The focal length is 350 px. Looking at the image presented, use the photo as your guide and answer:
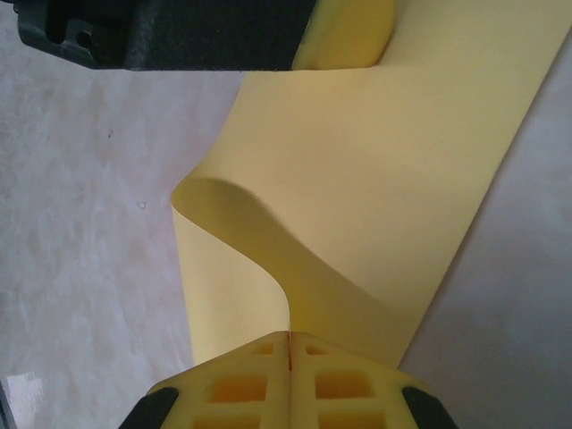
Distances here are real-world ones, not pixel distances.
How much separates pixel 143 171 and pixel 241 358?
0.127 m

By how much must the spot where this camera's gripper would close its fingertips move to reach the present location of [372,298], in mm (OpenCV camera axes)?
(23, -13, 3)

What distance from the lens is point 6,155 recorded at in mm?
301

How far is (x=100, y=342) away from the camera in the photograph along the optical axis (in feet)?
0.580

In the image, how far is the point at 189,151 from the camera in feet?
0.505

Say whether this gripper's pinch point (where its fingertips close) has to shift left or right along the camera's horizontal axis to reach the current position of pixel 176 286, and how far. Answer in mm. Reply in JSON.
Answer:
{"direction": "left", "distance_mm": 47}

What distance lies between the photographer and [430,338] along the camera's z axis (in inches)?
3.46

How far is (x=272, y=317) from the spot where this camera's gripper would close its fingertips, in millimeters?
16

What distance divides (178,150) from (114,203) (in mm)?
55

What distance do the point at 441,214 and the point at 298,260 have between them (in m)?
0.044

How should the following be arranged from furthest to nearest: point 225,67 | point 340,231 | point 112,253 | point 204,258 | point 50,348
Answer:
1. point 50,348
2. point 112,253
3. point 204,258
4. point 340,231
5. point 225,67

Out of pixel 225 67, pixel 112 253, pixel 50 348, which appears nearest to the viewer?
pixel 225 67

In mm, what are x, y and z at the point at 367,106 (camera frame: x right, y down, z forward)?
(25, -34, 106)

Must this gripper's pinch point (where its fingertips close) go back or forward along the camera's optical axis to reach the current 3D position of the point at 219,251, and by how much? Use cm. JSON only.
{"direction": "forward", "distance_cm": 3.0}

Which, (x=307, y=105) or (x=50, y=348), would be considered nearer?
(x=307, y=105)

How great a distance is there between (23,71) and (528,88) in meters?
0.376

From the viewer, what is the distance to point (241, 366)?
72 mm

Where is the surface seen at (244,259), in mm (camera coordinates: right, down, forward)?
(-14, 14, 117)

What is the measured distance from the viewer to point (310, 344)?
0.082 m

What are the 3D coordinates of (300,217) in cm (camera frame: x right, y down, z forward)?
(0.5, 0.0, 11.4)

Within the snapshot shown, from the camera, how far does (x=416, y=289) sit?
9.1 centimetres

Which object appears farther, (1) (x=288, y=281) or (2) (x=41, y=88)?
(2) (x=41, y=88)

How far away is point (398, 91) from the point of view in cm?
10.1

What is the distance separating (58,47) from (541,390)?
124mm

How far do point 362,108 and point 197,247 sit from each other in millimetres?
75

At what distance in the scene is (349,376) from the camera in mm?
71

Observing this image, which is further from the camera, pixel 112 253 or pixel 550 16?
pixel 112 253
